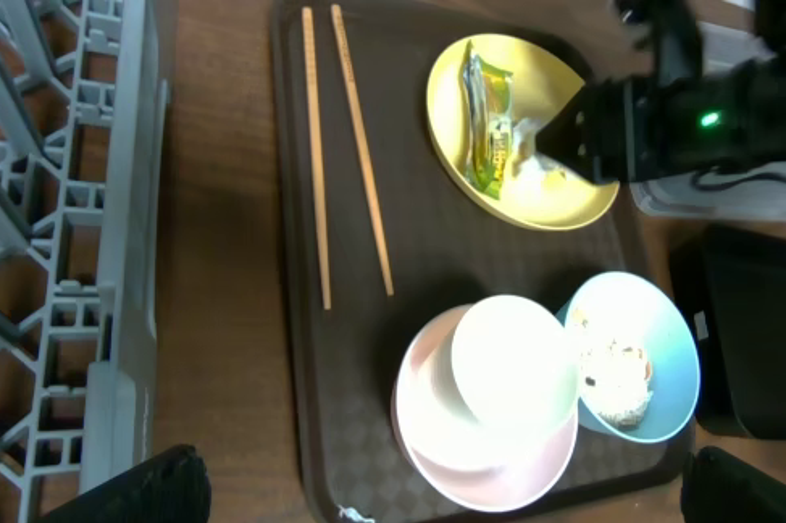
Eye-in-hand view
Of left or right, which half of the picture contains the part of the light blue bowl seen at (618, 299)? Answer: right
Would shifting the gripper to the left, as the camera sees it, shrink its sideways misalignment with the wooden chopstick seen at (363, 146)? Answer: yes
